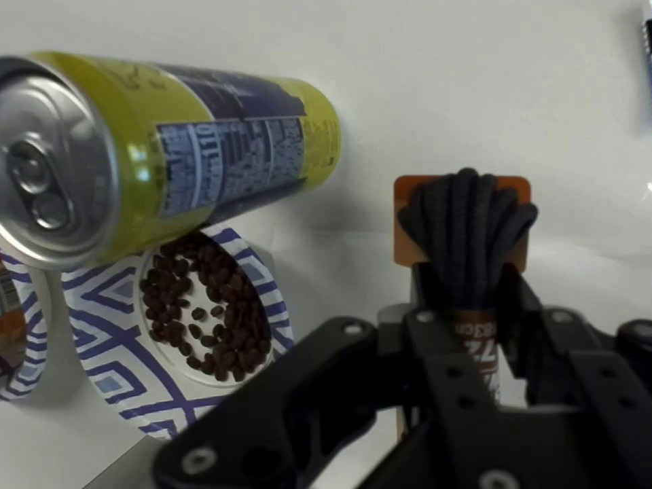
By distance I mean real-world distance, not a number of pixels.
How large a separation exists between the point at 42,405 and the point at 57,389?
2.6 centimetres

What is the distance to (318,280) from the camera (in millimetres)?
279

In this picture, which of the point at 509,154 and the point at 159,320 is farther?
the point at 159,320

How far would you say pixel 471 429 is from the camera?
0.257 feet

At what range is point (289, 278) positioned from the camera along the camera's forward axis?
0.286 m

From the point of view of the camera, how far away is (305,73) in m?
0.251

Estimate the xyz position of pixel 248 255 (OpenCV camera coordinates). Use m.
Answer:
(-0.038, 0.006, 0.249)

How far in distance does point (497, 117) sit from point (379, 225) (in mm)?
77

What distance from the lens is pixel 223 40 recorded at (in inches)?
10.42

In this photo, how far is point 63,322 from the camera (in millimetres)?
372

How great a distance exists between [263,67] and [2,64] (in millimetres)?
147

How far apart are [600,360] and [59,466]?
1.469ft

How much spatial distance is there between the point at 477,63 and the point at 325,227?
11.1 centimetres

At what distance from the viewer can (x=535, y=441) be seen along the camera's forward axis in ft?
0.276

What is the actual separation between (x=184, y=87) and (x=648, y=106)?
0.180 meters

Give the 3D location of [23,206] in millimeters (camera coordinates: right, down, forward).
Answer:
(-78, -10, 137)

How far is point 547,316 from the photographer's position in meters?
0.123

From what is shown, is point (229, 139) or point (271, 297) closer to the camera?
point (229, 139)

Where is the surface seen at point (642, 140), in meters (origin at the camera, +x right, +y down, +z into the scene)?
(0.133, -0.044, 0.199)

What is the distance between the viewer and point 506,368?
0.247m

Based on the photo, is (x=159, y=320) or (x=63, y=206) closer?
(x=63, y=206)

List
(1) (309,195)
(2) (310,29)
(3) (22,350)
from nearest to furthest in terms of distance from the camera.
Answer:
(2) (310,29), (1) (309,195), (3) (22,350)

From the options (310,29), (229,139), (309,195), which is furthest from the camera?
(309,195)
